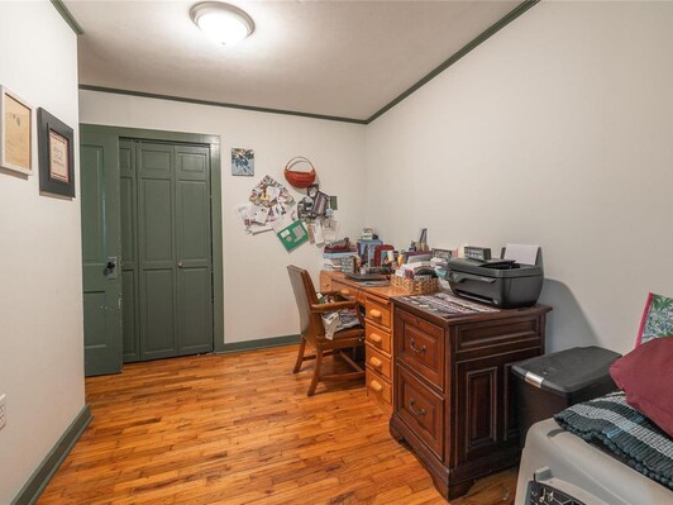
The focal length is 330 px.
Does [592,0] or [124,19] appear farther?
[124,19]

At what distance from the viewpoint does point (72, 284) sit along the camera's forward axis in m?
2.11

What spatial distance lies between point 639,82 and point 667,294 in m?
0.89

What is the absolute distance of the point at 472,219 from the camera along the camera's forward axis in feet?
7.48

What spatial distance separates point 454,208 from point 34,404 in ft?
8.72

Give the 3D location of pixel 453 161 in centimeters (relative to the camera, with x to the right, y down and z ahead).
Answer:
(88, -68, 244)

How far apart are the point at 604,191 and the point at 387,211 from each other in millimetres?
2077

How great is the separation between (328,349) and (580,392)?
5.36 ft

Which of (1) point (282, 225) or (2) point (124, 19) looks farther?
(1) point (282, 225)

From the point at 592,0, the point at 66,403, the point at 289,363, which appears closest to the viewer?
the point at 592,0

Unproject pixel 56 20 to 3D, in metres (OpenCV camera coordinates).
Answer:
(-1.56, -1.30, 1.99)

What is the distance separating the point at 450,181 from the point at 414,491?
1969 mm

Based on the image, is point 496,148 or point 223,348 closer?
point 496,148

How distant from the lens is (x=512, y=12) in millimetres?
1887

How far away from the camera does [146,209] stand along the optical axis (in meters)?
3.27

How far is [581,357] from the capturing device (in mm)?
1416

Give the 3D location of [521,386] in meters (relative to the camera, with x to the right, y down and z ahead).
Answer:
(0.85, 0.61, 1.46)

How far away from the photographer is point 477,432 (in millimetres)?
1540

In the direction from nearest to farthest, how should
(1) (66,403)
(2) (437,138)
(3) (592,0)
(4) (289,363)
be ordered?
1. (3) (592,0)
2. (1) (66,403)
3. (2) (437,138)
4. (4) (289,363)

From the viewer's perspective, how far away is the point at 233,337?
351 centimetres

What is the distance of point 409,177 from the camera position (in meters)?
3.03

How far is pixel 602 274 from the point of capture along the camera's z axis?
150 centimetres

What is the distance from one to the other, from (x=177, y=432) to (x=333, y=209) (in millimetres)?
2489
